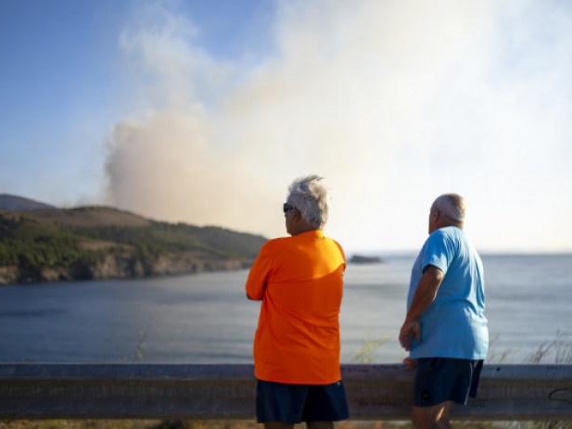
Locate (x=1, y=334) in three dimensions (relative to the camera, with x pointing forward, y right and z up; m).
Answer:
(35.48, -20.32, -8.56)

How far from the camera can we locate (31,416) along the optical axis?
3018 mm

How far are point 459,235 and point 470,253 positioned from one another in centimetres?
12

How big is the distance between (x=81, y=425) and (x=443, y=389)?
316cm

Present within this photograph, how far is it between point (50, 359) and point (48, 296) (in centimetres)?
5452

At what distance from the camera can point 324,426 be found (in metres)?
2.51

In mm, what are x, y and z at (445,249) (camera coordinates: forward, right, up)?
(2510, 829, -184)

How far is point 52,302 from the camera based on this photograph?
64435mm

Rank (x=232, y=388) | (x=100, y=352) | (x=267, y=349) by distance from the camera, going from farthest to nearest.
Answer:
1. (x=100, y=352)
2. (x=232, y=388)
3. (x=267, y=349)

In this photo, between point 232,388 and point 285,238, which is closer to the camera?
point 285,238

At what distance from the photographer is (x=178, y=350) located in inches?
991

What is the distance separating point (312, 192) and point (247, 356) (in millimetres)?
20335

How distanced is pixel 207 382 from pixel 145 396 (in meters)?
0.39

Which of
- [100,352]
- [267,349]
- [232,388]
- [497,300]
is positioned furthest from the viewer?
[497,300]

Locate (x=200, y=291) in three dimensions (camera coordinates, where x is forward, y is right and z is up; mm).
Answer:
(77228, -13386, -12149)

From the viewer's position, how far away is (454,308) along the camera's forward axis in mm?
2549

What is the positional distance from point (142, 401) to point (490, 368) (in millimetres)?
2072

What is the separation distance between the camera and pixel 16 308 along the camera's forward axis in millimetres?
57774

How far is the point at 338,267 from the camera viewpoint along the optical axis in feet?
8.30

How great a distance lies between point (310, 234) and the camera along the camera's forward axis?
8.13ft

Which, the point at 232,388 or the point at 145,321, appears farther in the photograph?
the point at 145,321

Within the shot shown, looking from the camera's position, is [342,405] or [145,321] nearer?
[342,405]

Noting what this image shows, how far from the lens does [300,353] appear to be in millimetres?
2379
